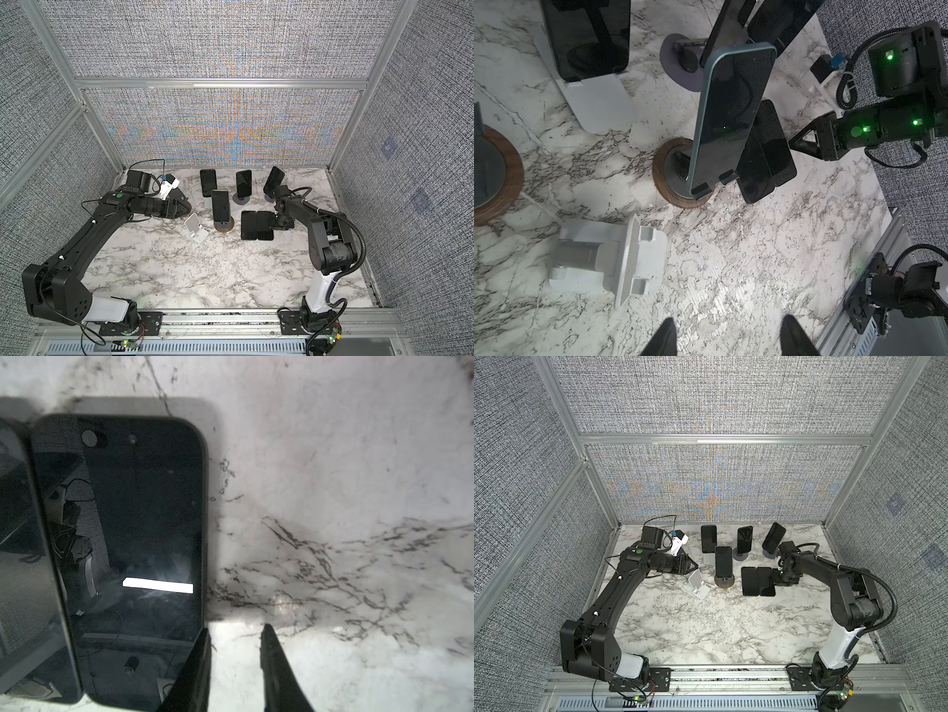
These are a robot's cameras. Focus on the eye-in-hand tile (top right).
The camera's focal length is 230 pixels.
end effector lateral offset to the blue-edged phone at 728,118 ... Right 0.3 centimeters
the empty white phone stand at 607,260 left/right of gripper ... Left
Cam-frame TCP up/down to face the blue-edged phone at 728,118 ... Up
